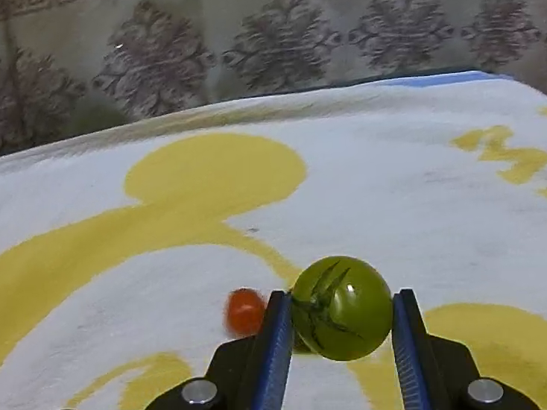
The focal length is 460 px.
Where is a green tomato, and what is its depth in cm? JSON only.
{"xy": [340, 295], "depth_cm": 11.5}
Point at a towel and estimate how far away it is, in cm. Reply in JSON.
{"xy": [38, 282], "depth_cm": 25.6}
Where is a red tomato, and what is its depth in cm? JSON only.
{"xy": [244, 306], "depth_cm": 24.1}
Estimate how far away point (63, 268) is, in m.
0.269
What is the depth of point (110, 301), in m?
0.255
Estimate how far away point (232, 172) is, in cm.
37.4
